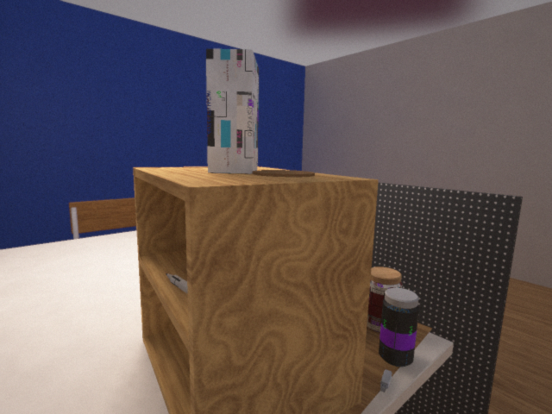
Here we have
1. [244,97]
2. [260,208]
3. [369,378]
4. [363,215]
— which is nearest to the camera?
[260,208]

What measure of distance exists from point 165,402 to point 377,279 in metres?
0.436

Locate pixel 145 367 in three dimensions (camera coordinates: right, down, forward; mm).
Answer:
(-225, 276, 543)

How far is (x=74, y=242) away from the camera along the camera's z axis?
1240 mm

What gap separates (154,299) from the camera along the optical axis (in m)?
0.604

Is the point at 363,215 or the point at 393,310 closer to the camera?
the point at 363,215

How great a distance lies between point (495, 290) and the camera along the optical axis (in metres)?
0.857

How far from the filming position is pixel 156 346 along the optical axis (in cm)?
57.7

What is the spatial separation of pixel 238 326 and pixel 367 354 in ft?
1.184

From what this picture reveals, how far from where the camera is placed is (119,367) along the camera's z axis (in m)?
0.541

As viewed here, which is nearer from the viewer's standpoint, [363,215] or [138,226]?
[363,215]

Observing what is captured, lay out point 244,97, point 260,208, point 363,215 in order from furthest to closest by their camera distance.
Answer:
1. point 244,97
2. point 363,215
3. point 260,208

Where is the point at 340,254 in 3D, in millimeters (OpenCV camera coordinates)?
(82, 60, 402)

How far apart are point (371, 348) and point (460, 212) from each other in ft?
1.713

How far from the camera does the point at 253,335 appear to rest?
35.0 cm

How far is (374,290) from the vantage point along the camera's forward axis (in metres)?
0.651

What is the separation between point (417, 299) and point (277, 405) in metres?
0.298

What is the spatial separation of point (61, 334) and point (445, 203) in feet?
3.324

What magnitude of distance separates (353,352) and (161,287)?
28.7cm

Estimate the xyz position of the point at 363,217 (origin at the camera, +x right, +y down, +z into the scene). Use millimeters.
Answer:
(115, 14, 415)

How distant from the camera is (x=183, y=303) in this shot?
0.406m

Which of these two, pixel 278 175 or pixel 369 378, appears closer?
pixel 278 175

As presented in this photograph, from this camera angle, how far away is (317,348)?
408 mm
